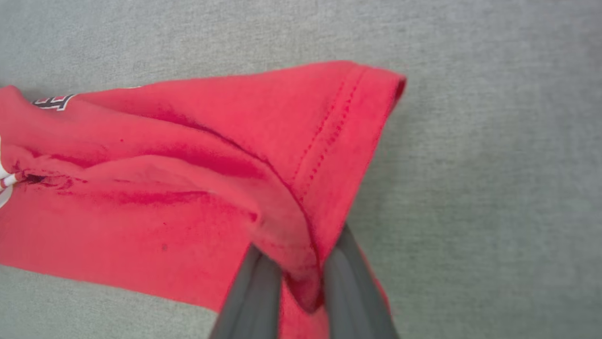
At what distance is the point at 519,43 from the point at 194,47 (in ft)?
0.602

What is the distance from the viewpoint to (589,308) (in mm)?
109

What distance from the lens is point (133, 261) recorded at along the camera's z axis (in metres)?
0.189

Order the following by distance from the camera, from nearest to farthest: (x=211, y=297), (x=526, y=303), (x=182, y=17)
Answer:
(x=526, y=303)
(x=211, y=297)
(x=182, y=17)

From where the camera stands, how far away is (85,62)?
0.226 metres

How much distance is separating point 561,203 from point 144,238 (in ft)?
0.758

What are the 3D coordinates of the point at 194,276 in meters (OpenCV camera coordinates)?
(-0.066, 0.066, 0.171)

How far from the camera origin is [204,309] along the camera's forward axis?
6.60 inches

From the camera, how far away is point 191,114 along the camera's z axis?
156 millimetres

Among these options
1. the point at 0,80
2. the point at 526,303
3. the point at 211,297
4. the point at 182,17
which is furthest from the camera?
the point at 0,80

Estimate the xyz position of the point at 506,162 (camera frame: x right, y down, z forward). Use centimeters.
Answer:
(9.2, -0.3, 12.3)

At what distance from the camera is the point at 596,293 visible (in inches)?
4.27

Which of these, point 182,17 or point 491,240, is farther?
point 182,17

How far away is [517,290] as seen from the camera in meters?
0.117

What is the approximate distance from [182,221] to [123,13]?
0.179 metres

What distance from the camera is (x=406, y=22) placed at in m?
0.144

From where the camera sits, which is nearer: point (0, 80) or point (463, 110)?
point (463, 110)

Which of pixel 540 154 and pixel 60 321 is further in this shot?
pixel 60 321

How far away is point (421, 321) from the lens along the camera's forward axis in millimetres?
129

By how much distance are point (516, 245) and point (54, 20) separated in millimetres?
404

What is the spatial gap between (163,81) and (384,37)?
14.5cm

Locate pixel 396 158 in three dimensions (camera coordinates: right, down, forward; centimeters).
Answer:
(4.7, -0.5, 13.7)

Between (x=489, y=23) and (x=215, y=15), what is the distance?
16.0cm
